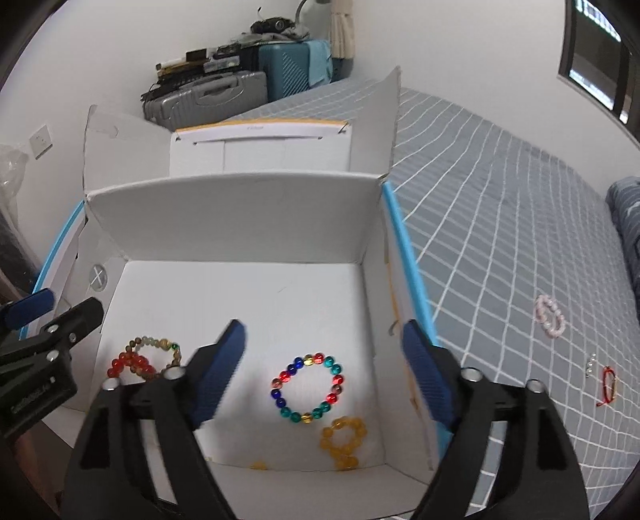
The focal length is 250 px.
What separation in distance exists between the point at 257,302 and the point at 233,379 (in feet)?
0.281

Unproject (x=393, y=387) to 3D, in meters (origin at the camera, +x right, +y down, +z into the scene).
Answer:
(0.049, 0.094, 0.160)

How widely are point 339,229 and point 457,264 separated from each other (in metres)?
0.186

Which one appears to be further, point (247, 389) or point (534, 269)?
point (534, 269)

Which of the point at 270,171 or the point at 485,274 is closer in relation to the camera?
the point at 270,171

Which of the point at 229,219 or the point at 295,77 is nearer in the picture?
the point at 229,219

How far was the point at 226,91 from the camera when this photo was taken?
2.129 feet

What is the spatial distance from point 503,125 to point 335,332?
3.684ft

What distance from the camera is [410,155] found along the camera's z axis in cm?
54.9

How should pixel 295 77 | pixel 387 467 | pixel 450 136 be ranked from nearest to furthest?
pixel 387 467
pixel 450 136
pixel 295 77

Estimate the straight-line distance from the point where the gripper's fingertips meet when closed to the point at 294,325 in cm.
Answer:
11.7

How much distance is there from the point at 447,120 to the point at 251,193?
0.872m

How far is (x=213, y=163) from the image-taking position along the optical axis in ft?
1.270

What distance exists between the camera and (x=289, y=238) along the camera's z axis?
0.829 feet

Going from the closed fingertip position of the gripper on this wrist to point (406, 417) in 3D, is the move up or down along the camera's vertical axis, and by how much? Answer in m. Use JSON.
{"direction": "down", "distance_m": 0.066}

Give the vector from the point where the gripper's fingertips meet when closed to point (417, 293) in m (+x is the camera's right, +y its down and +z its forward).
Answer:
(0.051, -0.017, 0.007)

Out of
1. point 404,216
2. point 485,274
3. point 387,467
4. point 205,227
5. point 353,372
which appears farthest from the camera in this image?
point 404,216

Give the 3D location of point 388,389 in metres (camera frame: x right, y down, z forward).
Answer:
(0.048, 0.102, 0.172)

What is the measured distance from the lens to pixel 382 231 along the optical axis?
203 millimetres

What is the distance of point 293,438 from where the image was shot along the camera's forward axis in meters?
0.170

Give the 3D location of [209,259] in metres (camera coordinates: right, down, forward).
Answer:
(-0.141, -0.001, 0.274)

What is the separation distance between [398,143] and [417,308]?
588mm

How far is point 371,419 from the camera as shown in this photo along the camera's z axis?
18.5 centimetres

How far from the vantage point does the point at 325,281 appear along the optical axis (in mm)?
273

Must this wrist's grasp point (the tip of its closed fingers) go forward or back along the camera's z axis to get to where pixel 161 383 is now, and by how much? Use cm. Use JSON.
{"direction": "back", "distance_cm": 6.9}

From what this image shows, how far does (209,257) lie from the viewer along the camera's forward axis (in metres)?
0.270

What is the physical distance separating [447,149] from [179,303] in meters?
0.746
